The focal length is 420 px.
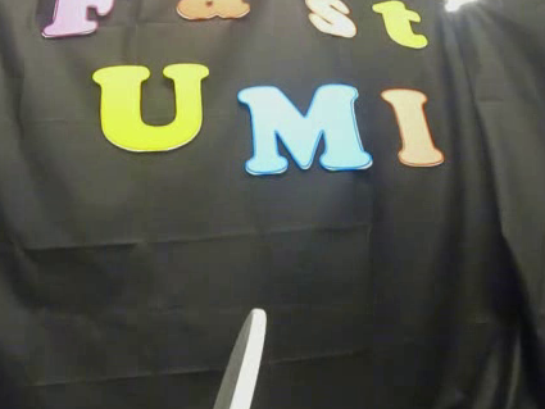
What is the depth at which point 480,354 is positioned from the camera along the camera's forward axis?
3.863ft

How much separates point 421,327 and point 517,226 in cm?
48.0

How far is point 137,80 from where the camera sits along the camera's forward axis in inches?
46.50

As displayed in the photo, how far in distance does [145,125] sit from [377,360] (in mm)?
1051

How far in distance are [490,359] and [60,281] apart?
1326 millimetres

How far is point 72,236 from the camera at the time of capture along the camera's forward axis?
1.016 m

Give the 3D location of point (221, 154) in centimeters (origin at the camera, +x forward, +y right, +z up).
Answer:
(118.9, -14.1, 16.6)

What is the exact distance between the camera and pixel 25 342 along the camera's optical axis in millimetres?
900

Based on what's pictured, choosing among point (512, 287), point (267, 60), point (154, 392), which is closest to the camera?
point (154, 392)

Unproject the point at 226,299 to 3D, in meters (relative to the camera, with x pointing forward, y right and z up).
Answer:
(1.088, -0.122, -0.288)

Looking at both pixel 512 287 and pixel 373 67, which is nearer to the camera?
pixel 512 287

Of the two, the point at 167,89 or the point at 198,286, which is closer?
the point at 198,286

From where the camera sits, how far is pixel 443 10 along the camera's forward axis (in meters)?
1.547

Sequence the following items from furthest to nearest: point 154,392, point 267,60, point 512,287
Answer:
1. point 267,60
2. point 512,287
3. point 154,392

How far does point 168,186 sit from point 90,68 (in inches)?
20.00

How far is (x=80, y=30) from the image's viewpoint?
45.81 inches

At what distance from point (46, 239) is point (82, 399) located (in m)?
0.505

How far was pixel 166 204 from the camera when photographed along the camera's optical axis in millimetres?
1113

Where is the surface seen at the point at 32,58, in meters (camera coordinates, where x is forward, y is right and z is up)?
(1.084, -0.700, 0.565)

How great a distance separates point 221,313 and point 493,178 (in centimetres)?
99.8

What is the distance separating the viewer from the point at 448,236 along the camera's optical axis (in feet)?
4.253

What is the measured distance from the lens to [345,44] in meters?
1.384
